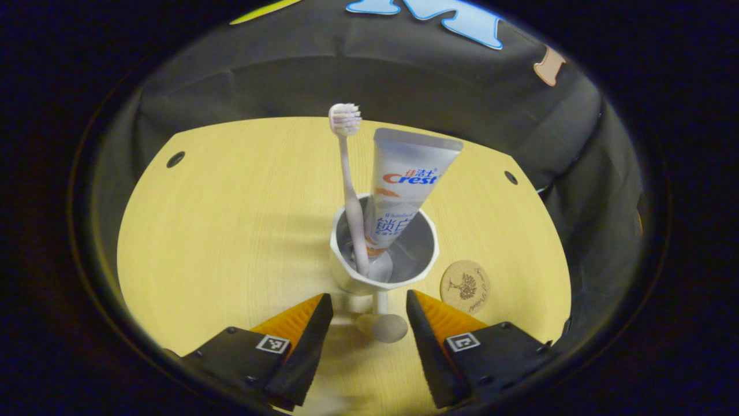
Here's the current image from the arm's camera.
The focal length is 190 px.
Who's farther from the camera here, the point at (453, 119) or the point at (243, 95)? The point at (453, 119)
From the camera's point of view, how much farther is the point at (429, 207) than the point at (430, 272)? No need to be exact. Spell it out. Seven centimetres
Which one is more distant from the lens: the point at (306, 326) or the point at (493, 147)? The point at (493, 147)
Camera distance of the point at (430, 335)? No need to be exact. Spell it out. Eight centimetres
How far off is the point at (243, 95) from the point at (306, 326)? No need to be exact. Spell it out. Fifty-six centimetres
